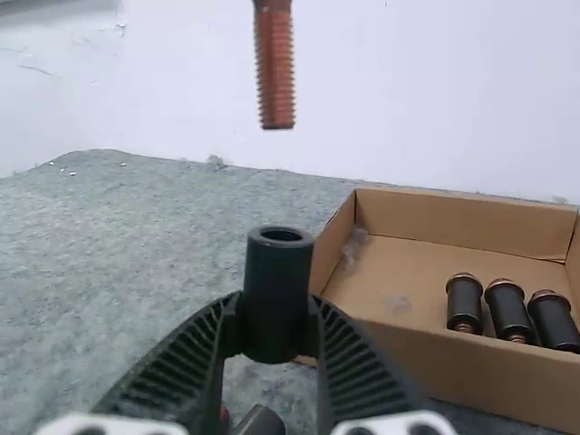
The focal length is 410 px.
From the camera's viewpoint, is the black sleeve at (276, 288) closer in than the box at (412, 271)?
Yes.
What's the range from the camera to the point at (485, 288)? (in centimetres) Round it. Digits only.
28
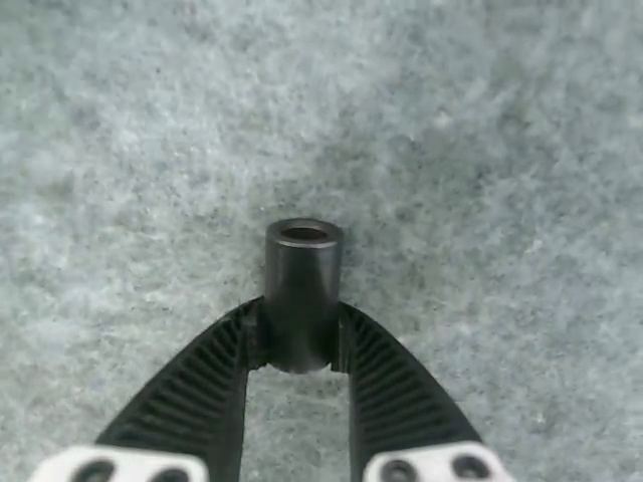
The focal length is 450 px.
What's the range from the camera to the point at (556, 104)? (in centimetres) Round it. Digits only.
11
